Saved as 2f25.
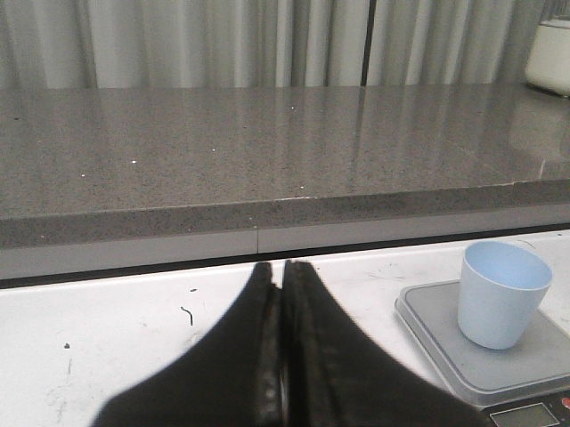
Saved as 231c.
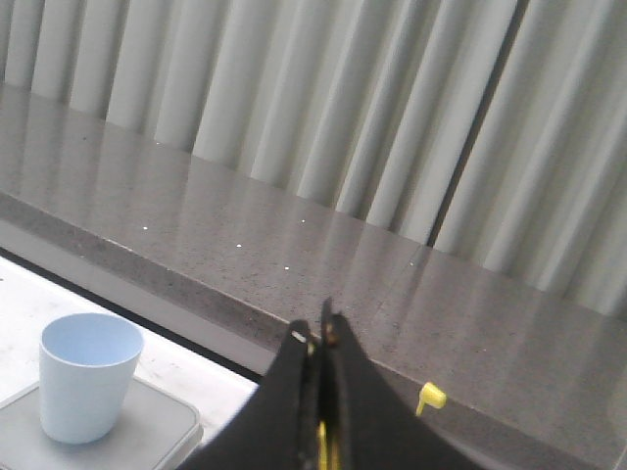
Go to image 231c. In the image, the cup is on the left.
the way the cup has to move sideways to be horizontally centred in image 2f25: left.
